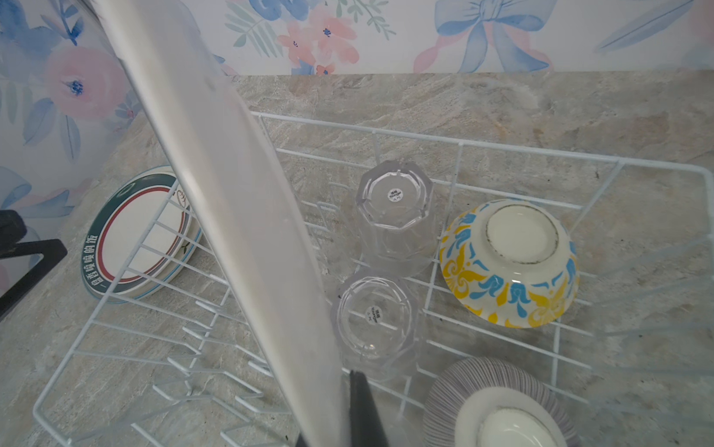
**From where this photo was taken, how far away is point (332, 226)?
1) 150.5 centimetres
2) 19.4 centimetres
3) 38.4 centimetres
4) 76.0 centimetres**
3)

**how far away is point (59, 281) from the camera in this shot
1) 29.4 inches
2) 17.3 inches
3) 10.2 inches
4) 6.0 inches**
2)

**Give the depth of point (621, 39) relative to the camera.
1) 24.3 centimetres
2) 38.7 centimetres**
2)

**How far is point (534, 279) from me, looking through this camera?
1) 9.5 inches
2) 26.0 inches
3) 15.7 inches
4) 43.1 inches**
1)

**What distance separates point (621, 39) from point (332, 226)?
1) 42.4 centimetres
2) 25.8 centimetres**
1)

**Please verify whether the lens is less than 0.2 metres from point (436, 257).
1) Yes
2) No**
2)

